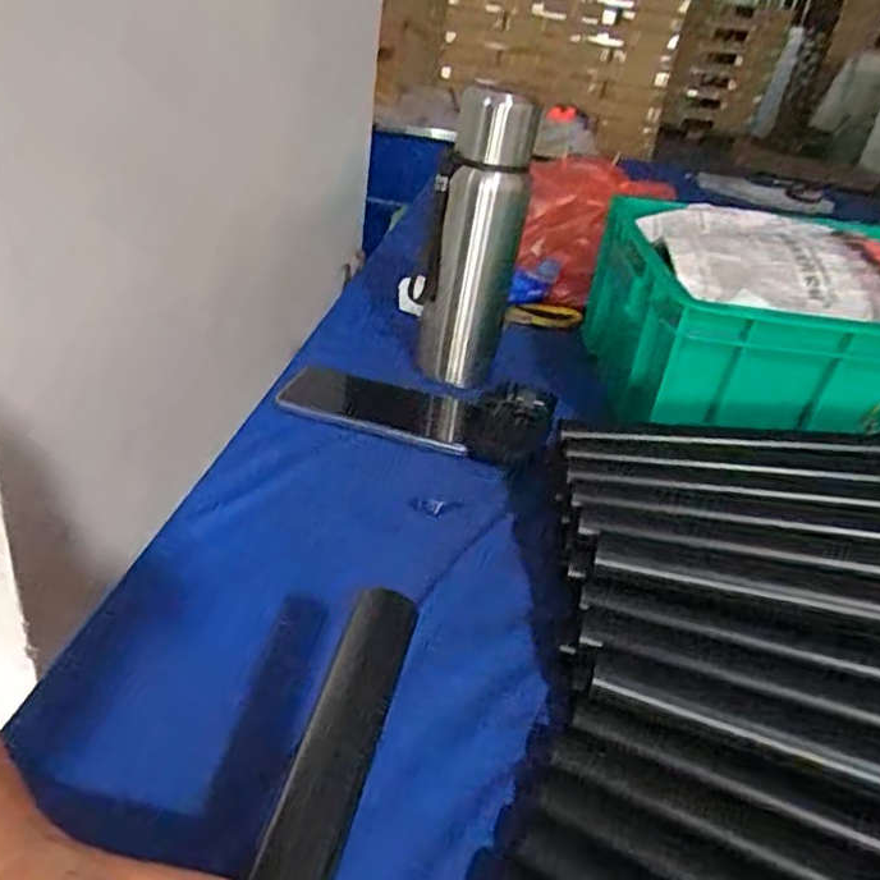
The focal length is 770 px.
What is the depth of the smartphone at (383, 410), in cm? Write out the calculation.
Opposite edges: (276, 395), (466, 447)
Real size parallel to the image plane ~ 16.4 cm
Size in the image = sqrt((466 - 276)**2 + (447 - 395)**2) = 197 px
Depth = focal length * real size / size in the image = 770 * 16.4 / 197 = 64.1 cm
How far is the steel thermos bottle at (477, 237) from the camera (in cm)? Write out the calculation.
Opposite edges: (508, 91), (445, 385)
Real size parallel to the image plane ~ 25.4 cm
Size in the image = sqrt((508 - 445)**2 + (385 - 91)**2) = 301 px
Depth = focal length * real size / size in the image = 770 * 25.4 / 301 = 65.0 cm
